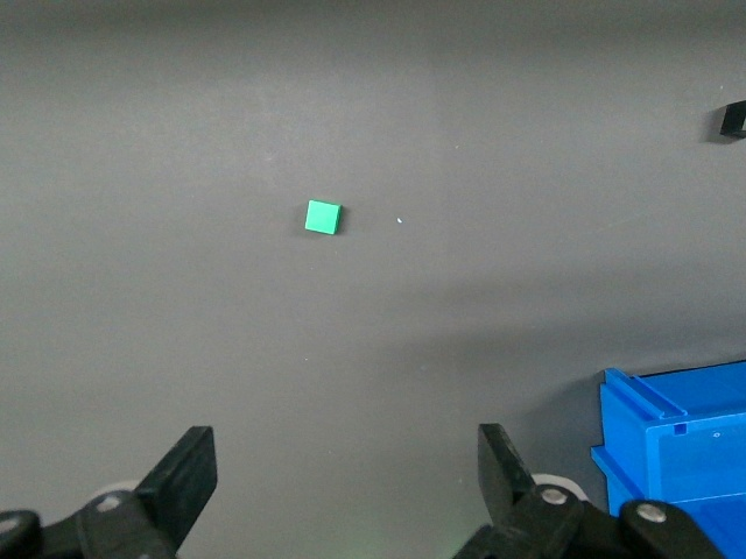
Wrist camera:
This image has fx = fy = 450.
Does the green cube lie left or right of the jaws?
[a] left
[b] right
a
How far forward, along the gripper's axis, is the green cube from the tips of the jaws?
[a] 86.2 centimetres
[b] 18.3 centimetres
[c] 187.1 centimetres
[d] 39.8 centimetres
d
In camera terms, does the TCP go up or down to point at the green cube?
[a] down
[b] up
b
